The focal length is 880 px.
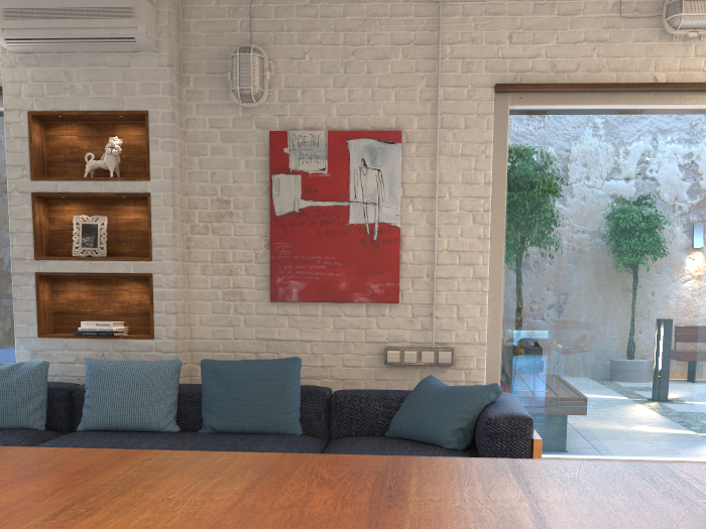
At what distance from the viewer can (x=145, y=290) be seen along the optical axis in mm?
5246

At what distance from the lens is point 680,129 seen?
201 inches

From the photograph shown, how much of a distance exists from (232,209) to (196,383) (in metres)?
1.03

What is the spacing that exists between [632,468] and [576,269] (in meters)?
4.11

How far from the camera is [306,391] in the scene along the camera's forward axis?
4.71 meters

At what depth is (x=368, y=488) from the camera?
98cm

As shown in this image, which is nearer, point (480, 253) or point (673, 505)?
point (673, 505)

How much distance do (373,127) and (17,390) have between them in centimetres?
242

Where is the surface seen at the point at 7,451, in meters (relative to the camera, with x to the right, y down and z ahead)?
(-0.48, 0.26, 1.20)

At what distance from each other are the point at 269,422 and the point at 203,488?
3.58m

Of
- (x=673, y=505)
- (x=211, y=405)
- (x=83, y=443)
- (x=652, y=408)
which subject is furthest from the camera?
(x=652, y=408)

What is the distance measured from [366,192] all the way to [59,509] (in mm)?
4311

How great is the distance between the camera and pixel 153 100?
5.10 metres

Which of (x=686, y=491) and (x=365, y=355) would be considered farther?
(x=365, y=355)

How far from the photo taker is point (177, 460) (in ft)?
3.73

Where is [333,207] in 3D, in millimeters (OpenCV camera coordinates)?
(-110, -313, 5130)

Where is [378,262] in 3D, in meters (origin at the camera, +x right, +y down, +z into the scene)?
(0.15, -0.01, 5.09)

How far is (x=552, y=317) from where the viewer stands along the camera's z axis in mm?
5116

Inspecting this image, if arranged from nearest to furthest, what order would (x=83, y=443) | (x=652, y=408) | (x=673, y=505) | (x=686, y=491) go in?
(x=673, y=505), (x=686, y=491), (x=83, y=443), (x=652, y=408)

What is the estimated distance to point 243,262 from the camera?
5.20 meters

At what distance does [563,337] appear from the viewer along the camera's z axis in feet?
16.7

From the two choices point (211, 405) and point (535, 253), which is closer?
point (211, 405)

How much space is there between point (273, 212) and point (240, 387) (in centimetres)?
111
